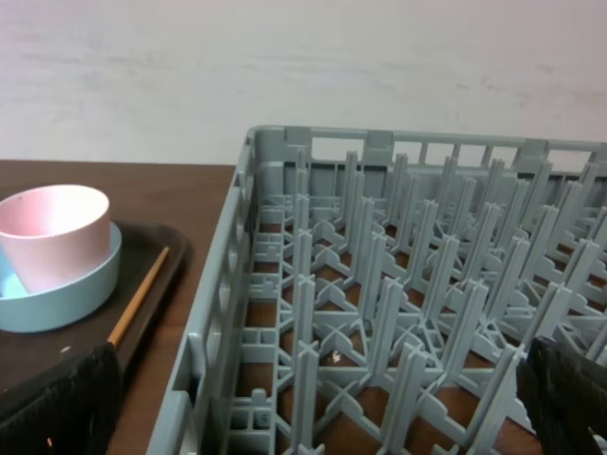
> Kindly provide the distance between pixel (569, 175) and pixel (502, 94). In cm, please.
16.4
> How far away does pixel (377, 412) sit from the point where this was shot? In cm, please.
25.6
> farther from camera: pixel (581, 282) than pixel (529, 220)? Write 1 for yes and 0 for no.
0
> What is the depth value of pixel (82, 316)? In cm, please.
32.0
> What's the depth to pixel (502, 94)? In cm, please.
56.6
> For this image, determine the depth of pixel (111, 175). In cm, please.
55.9
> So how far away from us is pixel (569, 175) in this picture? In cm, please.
46.7
